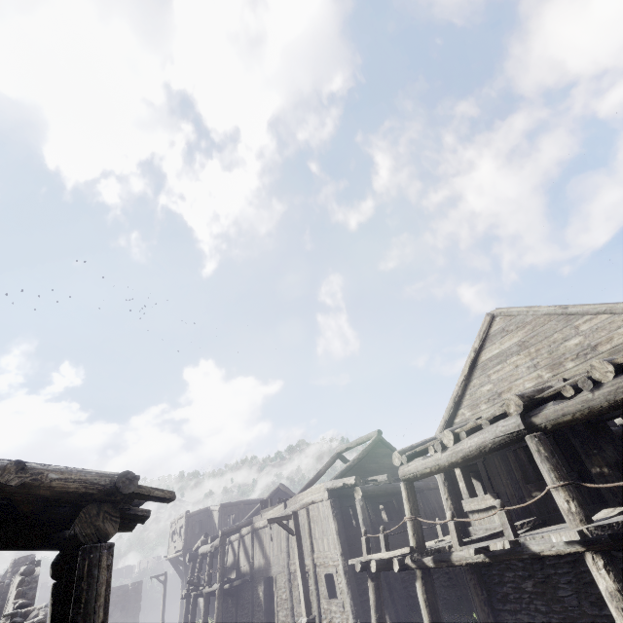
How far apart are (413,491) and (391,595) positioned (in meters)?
8.50

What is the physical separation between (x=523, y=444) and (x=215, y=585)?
20.3 meters

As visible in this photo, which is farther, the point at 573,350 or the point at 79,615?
the point at 573,350

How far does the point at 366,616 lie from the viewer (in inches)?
514

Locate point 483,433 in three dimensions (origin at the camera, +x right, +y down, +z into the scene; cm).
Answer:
(446, 317, 809)

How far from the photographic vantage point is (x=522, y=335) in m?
10.1

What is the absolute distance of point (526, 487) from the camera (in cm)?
884

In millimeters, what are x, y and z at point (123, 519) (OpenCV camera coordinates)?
(-4138, 4566, 6844)

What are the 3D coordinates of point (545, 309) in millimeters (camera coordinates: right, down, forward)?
(7181, -75, 9555)

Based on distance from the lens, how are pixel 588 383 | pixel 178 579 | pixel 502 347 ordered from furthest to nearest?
pixel 178 579, pixel 502 347, pixel 588 383

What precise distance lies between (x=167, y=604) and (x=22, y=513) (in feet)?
283

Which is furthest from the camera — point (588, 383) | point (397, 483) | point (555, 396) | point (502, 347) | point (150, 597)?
point (150, 597)

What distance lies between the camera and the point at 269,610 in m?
17.8

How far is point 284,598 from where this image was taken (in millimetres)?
16656

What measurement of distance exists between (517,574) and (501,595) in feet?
2.77

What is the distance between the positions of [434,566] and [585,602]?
10.7 ft

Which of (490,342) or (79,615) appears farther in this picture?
(490,342)

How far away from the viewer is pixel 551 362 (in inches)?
364

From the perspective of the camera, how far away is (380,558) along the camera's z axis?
970 cm

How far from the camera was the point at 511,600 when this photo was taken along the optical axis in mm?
8477

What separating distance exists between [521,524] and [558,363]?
447 cm

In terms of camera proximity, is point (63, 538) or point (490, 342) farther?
point (490, 342)

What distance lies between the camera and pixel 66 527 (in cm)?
587
